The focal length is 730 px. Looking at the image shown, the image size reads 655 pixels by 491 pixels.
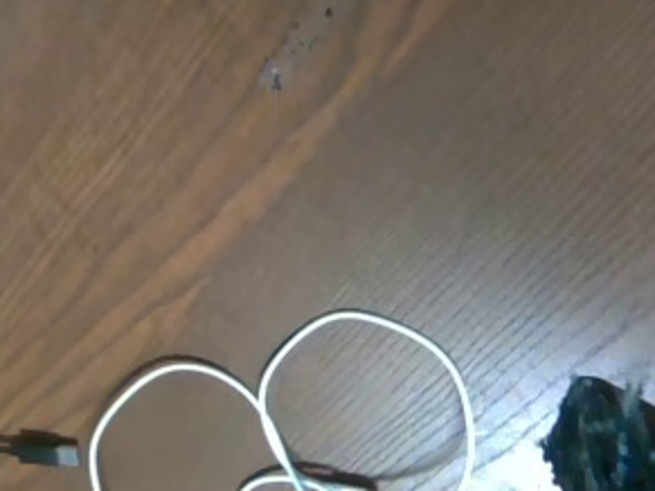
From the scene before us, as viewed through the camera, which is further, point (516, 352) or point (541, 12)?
point (516, 352)

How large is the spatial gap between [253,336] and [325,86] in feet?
0.455

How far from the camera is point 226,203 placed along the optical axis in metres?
0.394

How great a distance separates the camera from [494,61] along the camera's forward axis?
368 millimetres

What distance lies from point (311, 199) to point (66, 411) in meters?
0.196

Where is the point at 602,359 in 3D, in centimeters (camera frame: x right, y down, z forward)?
(12.5, 5.3, 38.1)

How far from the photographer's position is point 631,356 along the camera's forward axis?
0.380 meters

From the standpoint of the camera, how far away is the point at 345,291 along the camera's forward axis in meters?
0.393

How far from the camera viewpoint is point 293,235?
392 mm

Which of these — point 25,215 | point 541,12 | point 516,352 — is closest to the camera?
point 541,12

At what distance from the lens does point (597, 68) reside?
363 mm

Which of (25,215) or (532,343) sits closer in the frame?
(532,343)

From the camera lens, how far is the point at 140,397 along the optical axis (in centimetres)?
41.7

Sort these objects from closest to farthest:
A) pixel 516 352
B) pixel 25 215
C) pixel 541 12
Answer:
1. pixel 541 12
2. pixel 516 352
3. pixel 25 215

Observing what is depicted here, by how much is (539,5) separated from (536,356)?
167 mm

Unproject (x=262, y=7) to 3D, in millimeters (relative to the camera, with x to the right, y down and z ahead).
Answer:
(-34, -124, 377)

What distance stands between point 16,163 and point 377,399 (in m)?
0.243

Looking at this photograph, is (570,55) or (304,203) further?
(304,203)

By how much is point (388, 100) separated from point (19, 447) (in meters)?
0.302

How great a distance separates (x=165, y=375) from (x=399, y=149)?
0.179 metres

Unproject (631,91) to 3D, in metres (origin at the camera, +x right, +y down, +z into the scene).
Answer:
(0.134, -0.071, 0.363)

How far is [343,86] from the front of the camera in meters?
0.378

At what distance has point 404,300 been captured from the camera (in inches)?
15.34
